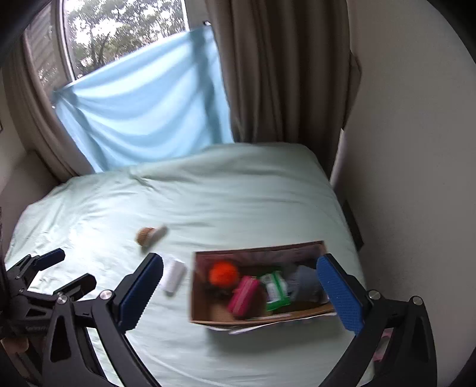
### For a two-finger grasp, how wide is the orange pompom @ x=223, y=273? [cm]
7 centimetres

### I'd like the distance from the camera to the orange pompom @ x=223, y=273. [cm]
40 centimetres

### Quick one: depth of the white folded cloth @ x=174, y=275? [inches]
18 inches

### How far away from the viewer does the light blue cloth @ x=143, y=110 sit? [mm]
852 millimetres

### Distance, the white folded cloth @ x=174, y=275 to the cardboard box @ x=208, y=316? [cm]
15 centimetres

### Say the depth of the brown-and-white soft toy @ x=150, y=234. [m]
0.55 metres

